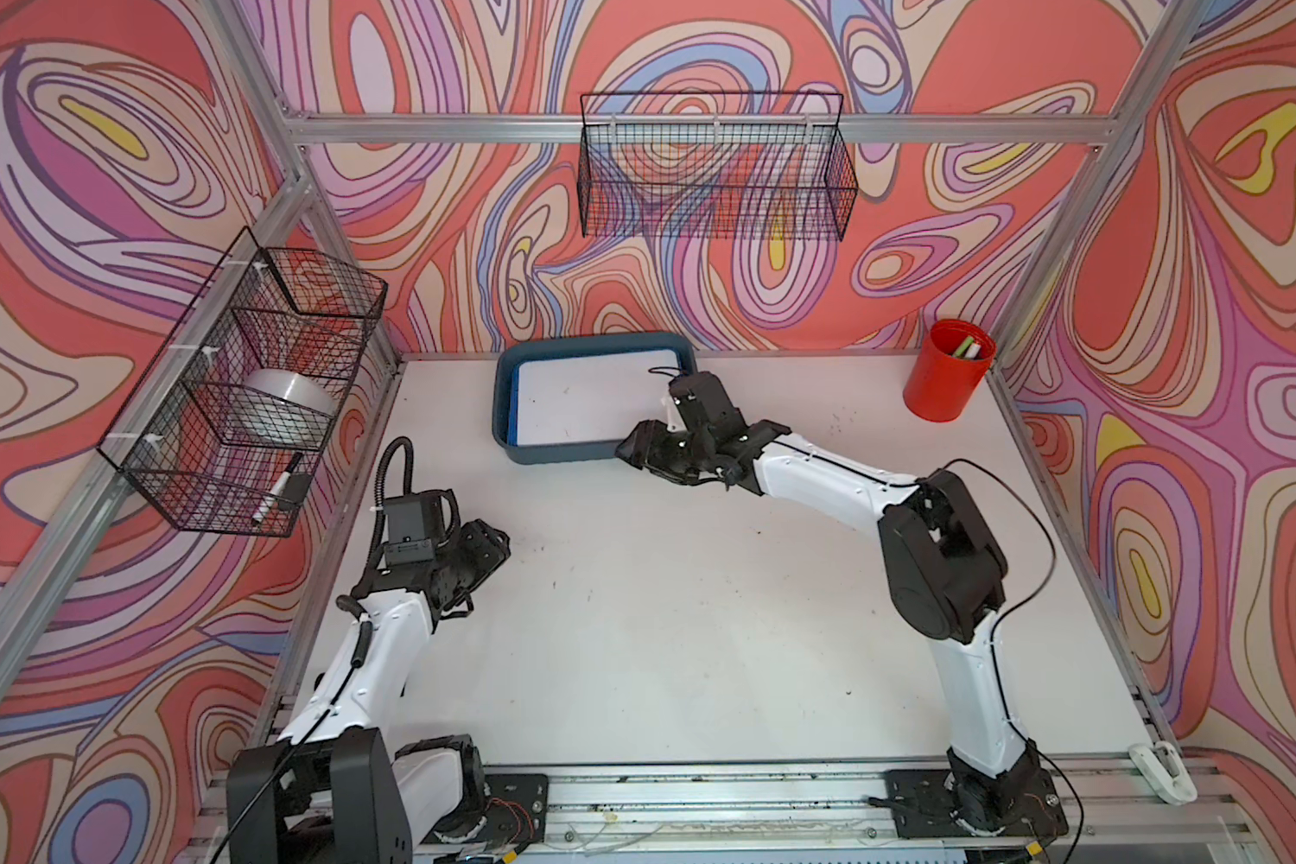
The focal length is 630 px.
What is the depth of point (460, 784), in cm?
64.5
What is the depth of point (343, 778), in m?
0.407
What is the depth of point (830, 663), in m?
0.863
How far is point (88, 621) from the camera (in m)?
0.622
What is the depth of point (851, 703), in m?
0.831
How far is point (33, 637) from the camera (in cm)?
52.7
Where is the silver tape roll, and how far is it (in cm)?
(297, 403), 71.1 cm
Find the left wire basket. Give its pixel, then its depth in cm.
(233, 411), 71.6 cm
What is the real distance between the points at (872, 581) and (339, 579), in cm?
79.0
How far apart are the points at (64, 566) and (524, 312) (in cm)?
75.9
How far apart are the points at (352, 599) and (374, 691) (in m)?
0.140
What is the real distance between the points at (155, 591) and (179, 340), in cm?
27.9
